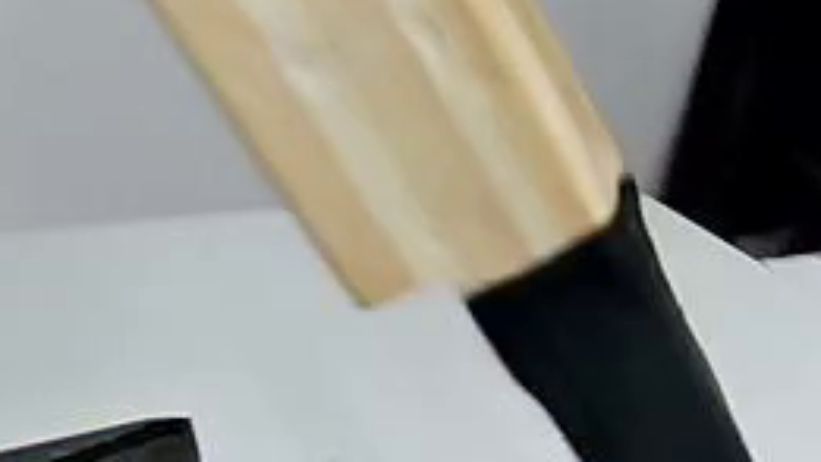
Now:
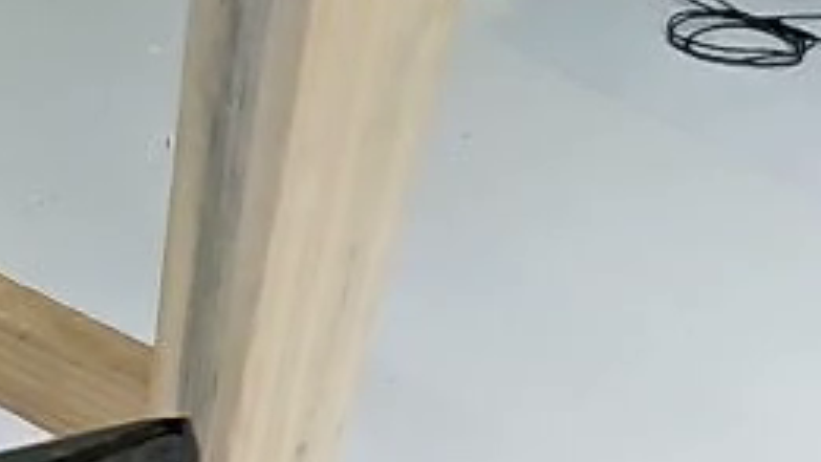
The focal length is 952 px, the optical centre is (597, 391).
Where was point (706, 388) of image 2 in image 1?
out of view
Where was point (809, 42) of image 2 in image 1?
out of view
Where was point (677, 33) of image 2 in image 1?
out of view
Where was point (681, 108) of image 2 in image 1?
out of view
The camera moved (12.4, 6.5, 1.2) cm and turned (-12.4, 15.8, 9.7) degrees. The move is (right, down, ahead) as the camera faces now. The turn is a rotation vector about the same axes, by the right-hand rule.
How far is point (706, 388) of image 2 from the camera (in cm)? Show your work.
In image 1: out of view, so can't triangulate
Depth by eye ≈ 39.6 cm
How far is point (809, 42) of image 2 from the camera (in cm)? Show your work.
In image 1: out of view, so can't triangulate
Depth by eye ≈ 69.1 cm
